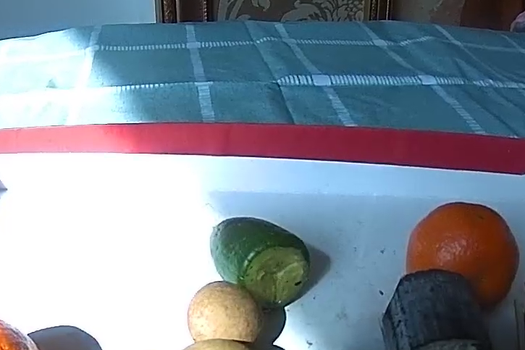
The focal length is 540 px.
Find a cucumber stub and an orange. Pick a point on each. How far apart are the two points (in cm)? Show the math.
Cucumber stub: at (258, 256), depth ≈ 18.4 cm
Orange: at (467, 239), depth ≈ 17.4 cm
Difference across the image ≈ 7.3 cm
Depth difference = 18.4 - 17.4 = 1.0 cm
Distance = √(difference across the image² + depth difference²) = √(7.3² + 1.0²) = 7.4 cm
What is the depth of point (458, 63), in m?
0.427
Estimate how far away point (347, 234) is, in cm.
23.3
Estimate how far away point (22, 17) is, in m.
0.691
